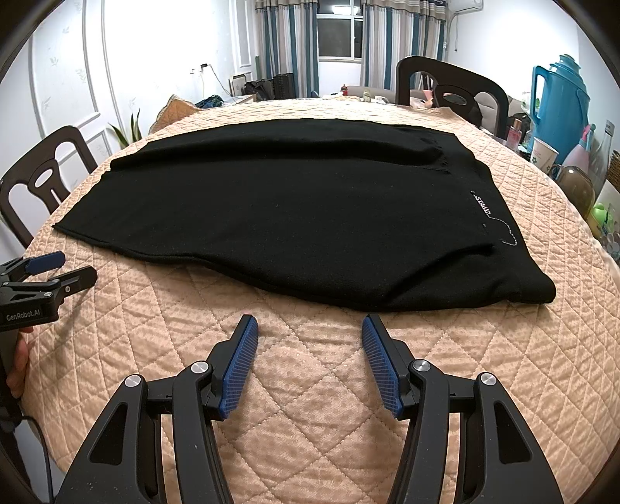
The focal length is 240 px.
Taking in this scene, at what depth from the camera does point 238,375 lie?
0.08 metres

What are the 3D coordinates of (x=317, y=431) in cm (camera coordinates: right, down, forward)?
(0.4, 7.6, 8.7)

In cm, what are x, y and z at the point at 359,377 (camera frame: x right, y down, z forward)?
(2.4, 5.6, 10.3)

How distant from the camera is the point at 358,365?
108mm

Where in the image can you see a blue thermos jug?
(562, 101)

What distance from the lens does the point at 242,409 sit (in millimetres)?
94

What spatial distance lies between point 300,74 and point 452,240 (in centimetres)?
435.7

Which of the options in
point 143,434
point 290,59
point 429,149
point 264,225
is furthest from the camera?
point 290,59

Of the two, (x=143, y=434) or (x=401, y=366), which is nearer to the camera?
(x=143, y=434)

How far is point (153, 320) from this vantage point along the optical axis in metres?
0.12

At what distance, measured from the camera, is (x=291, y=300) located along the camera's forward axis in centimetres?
13.4

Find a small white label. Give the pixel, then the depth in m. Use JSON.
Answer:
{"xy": [483, 206], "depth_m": 0.174}

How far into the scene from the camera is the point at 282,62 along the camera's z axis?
9.986ft

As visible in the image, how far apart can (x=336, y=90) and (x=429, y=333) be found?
4.37 meters

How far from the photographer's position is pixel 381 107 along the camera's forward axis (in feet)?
1.59

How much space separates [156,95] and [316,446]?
2.38 metres

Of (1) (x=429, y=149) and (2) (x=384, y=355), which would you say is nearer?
(2) (x=384, y=355)

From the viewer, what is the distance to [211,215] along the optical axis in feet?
0.59

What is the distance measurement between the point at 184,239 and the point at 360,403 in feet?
0.52
